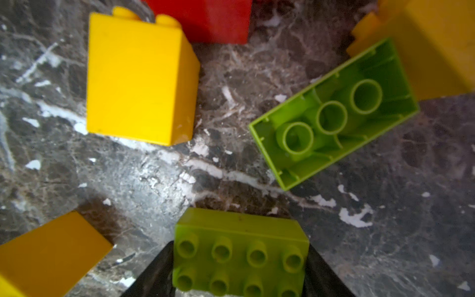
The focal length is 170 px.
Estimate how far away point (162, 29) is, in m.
0.057
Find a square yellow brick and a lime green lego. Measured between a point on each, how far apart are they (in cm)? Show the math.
Square yellow brick: at (144, 64), depth ≈ 5.8 cm
Lime green lego: at (238, 254), depth ≈ 7.6 cm
Offset in the image plane ≈ 7.9 cm
Depth offset = 7.6 − 5.8 = 1.8 cm
Straight-line distance = √(offset in the image plane² + depth offset²) = √(7.9² + 1.8²) = 8.1 cm
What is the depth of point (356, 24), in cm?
8.5
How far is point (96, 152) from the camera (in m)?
0.095
